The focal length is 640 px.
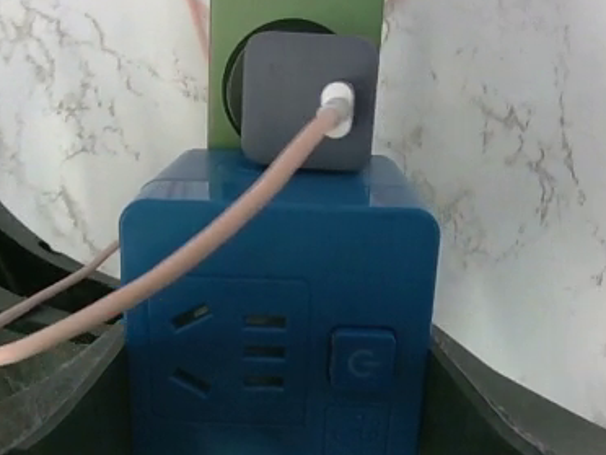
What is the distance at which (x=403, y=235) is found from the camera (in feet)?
0.38

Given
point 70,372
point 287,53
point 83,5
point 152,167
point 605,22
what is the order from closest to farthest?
point 70,372, point 287,53, point 605,22, point 152,167, point 83,5

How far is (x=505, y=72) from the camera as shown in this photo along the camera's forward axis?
9.50 inches

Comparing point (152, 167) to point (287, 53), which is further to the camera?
point (152, 167)

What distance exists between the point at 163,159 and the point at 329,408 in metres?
0.22

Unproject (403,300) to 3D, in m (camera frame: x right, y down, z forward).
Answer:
(0.019, 0.014, 0.119)

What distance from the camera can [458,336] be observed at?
9.31 inches

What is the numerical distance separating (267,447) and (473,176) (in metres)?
0.15

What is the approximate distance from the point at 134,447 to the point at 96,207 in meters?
0.23

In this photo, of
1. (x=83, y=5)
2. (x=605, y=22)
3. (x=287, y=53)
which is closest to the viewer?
(x=287, y=53)

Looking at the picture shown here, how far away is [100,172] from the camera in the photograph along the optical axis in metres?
0.33

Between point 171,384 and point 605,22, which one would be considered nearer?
point 171,384

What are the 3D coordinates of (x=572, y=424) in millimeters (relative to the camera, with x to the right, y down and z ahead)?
(36, 27, 85)

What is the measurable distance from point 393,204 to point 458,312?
0.433 ft

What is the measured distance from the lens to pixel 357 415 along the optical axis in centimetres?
12.2

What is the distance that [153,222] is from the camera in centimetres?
11.8

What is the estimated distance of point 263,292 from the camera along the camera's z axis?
0.12 metres

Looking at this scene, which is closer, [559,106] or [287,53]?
[287,53]

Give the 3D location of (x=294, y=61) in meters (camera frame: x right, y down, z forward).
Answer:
(-0.002, -0.037, 0.144)

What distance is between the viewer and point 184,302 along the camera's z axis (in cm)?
12.0

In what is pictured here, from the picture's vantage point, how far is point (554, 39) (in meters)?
0.23

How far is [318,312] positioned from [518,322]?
132 millimetres

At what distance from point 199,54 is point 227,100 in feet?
0.52
